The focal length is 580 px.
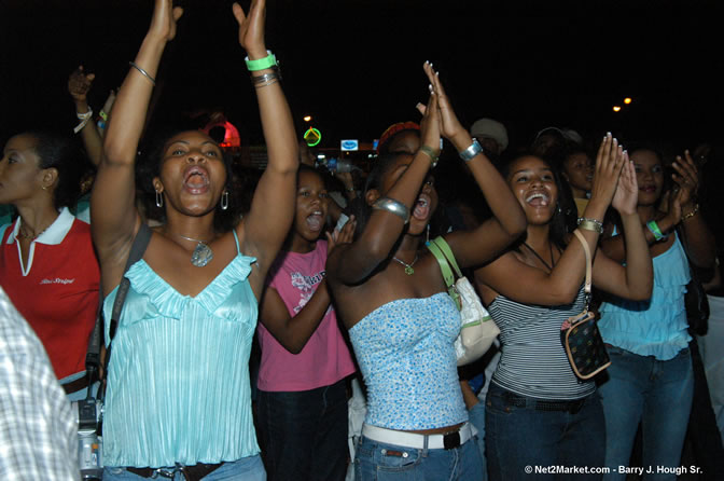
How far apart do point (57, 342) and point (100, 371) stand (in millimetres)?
510

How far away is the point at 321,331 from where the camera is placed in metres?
3.54

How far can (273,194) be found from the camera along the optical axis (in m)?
2.31

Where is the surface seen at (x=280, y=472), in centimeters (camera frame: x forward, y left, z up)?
(331, 47, -134)

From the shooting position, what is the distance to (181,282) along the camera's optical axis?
87.7 inches

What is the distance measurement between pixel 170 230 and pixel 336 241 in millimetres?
794

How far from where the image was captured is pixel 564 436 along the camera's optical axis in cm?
278

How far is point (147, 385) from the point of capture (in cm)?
205

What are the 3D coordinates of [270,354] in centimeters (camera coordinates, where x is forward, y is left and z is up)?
(344, 54, -68)

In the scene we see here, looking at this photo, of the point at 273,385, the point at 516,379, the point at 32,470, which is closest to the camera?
the point at 32,470

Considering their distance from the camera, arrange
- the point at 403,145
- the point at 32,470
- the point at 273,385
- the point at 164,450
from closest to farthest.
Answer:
the point at 32,470, the point at 164,450, the point at 273,385, the point at 403,145

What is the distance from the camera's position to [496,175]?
2705 mm

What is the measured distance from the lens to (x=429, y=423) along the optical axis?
2.37 m

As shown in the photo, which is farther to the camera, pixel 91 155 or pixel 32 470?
pixel 91 155

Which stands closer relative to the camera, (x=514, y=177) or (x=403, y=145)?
(x=514, y=177)

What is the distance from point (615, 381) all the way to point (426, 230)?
1.61 meters

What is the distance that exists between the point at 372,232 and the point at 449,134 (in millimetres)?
613

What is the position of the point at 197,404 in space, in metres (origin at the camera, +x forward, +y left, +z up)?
(2.08, 0.60, -0.60)

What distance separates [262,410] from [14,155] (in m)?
1.99

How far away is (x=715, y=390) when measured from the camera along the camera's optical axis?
4531 mm

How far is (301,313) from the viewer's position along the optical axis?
3.15m

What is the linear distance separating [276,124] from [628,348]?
2.70m
